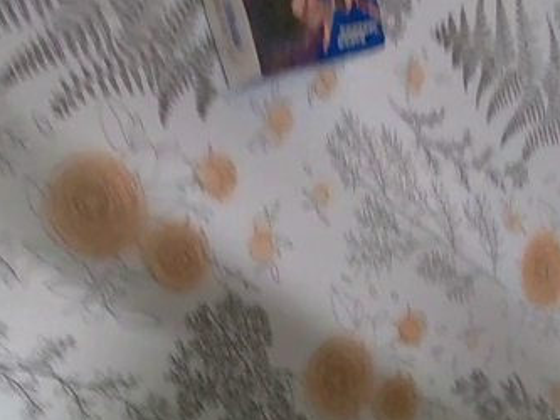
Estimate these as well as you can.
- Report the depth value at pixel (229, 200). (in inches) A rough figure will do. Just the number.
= 11
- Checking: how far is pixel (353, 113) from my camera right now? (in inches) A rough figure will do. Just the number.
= 13
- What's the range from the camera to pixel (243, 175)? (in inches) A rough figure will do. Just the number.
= 11
